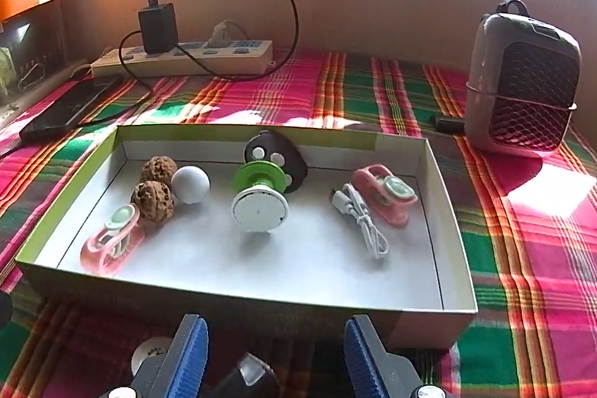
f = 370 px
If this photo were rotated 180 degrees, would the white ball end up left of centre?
no
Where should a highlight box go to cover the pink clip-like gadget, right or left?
left
